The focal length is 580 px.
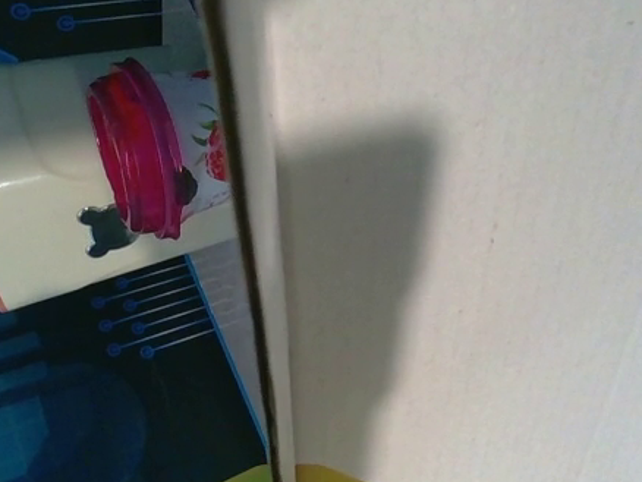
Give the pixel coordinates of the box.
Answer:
(519, 220)

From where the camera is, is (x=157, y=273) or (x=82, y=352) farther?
(x=157, y=273)

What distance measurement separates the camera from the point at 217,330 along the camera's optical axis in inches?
29.74

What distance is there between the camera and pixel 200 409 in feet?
2.372

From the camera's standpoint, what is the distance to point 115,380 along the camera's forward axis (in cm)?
71.5

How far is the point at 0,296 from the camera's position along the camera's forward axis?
361mm

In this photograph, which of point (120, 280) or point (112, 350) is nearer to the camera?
point (112, 350)

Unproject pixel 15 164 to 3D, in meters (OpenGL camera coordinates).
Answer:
(-0.173, 0.043, -0.317)

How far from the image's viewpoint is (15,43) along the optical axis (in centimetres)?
55.3

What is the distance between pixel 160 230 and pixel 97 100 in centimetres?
7.3

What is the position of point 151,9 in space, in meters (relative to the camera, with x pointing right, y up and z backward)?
(-0.173, 0.235, -0.590)

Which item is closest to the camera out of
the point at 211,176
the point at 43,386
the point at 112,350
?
the point at 211,176

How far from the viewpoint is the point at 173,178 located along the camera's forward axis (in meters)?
0.273

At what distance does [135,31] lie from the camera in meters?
0.602

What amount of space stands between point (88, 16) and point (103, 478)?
0.513m

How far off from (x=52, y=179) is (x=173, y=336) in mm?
471

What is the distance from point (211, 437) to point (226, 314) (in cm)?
17.1

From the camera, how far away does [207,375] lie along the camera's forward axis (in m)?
0.749
